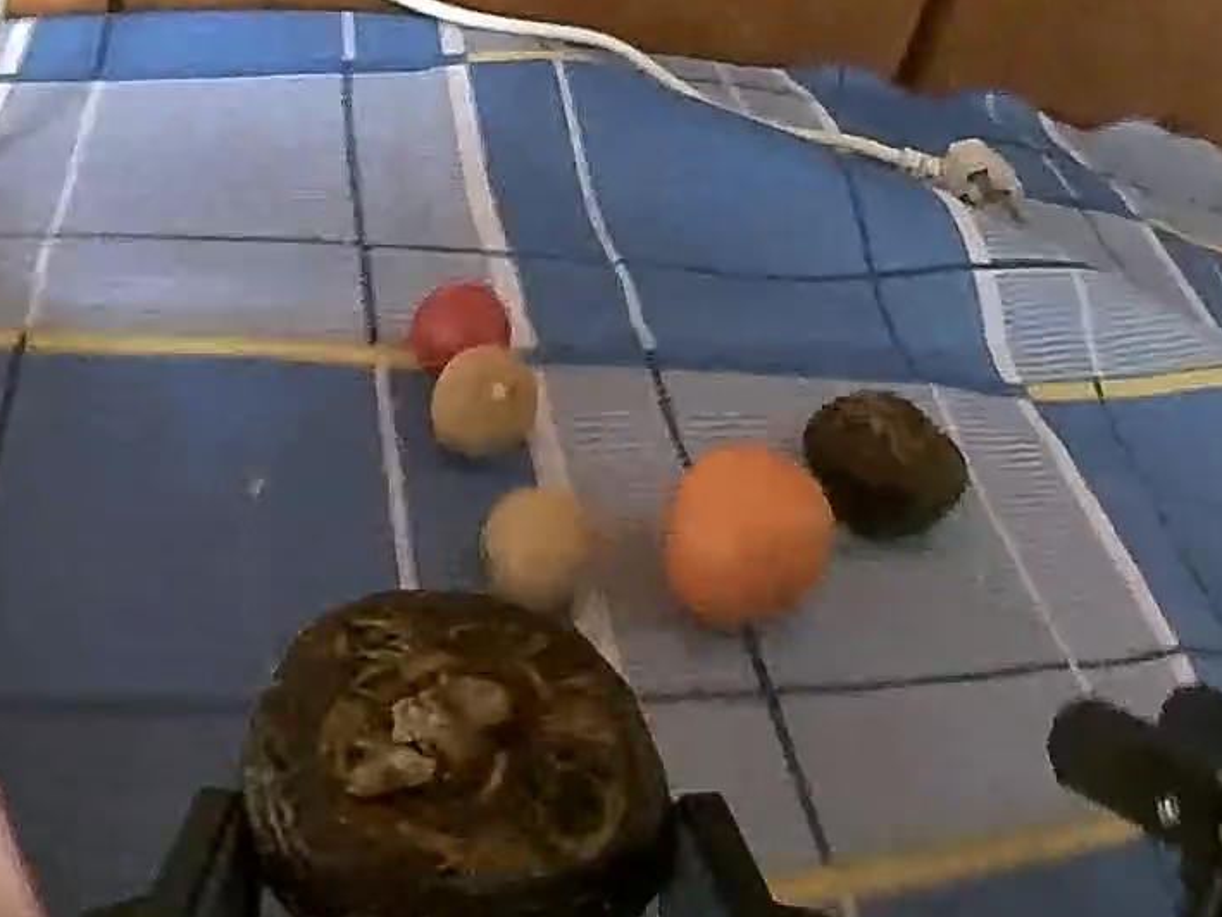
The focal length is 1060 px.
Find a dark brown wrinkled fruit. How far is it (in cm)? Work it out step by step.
Pixel: (448, 769)
Edges: (266, 880), (632, 693)
Size in pixels = sqrt((632 - 266)^2 + (880 - 693)^2) = 411 px
Physical size ≈ 4.3 cm
Distance from the camera = focal length * physical size / size in pixels = 1060 * 4.3 / 411 = 11.1 cm
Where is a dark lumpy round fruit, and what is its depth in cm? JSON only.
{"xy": [890, 466], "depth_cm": 25.2}
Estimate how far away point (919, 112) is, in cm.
45.2
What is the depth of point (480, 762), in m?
0.103
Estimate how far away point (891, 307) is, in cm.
32.6
